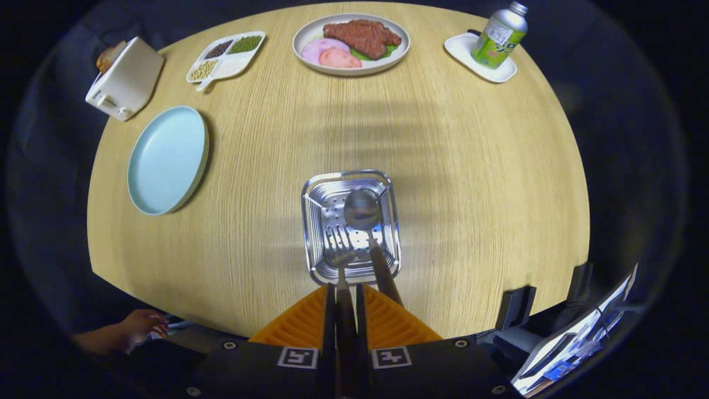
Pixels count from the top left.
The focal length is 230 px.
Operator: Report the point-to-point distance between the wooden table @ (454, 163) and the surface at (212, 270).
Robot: 38.7 centimeters
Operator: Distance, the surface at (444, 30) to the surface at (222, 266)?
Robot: 65.0 centimeters
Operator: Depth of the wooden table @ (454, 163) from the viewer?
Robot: 29.3 centimeters
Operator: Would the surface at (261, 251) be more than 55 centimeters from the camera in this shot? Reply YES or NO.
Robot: NO
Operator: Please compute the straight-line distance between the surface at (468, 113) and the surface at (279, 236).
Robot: 34.1 centimeters
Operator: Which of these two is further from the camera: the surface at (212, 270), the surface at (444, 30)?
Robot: the surface at (444, 30)
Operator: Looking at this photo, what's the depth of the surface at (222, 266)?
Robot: 28.3 centimeters
